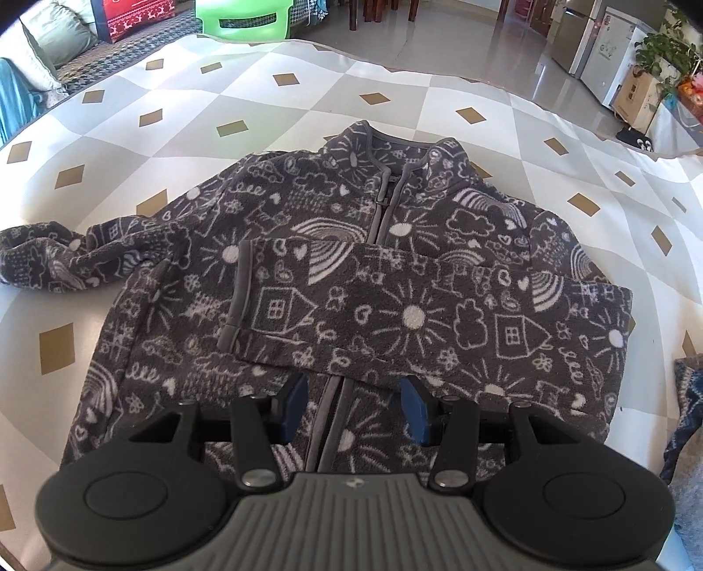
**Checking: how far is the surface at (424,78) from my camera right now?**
Looks like 551 millimetres.

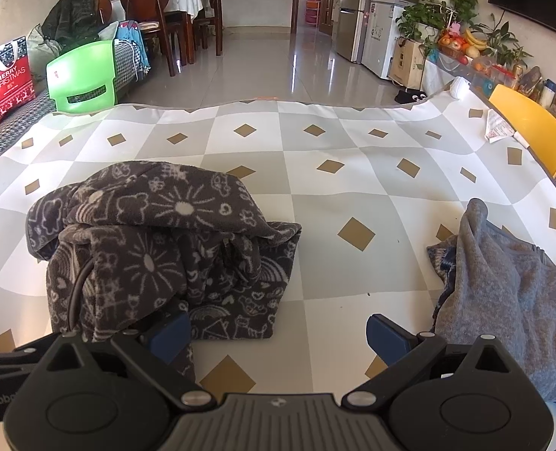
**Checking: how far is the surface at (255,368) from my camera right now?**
Looks like 260 millimetres.

